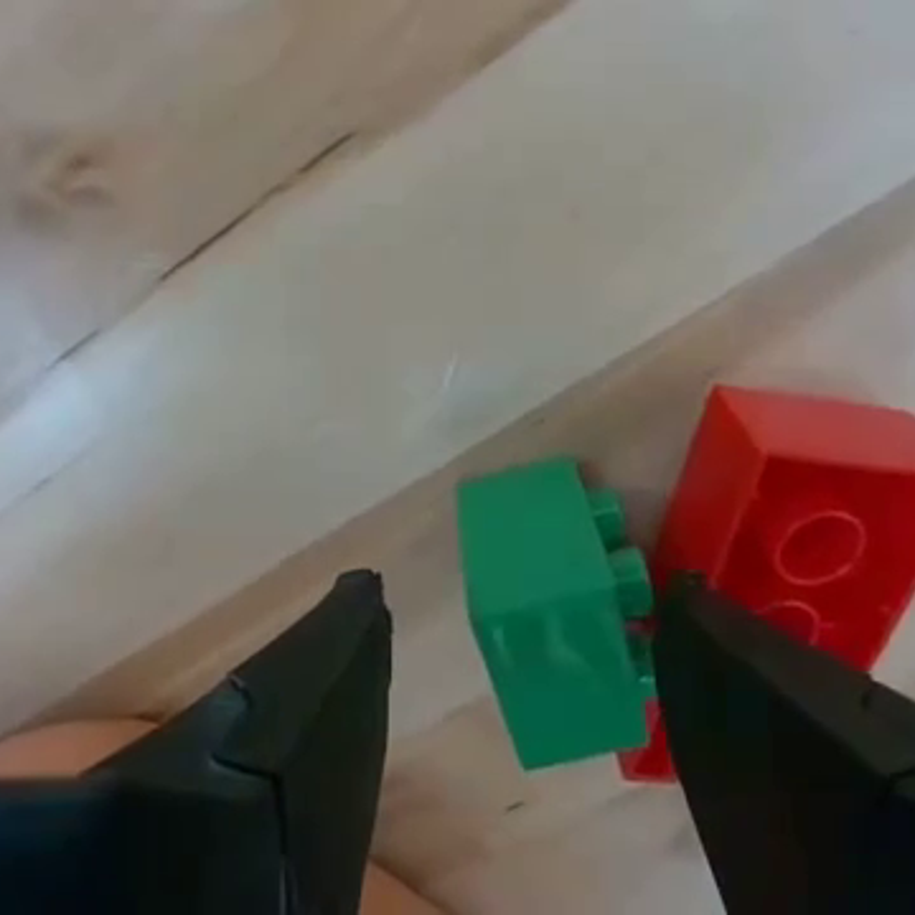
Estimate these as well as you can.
Suppose the picture is reflected across a vertical line. Would the green block at column 557, row 583 then sit to the right or left of the red block at column 824, row 491?
=> right
If someone meant to list the red block at column 824, row 491 and the green block at column 557, row 583 from right to left but mistakenly went left to right, which would they name first, the green block at column 557, row 583 or the red block at column 824, row 491?
=> the green block
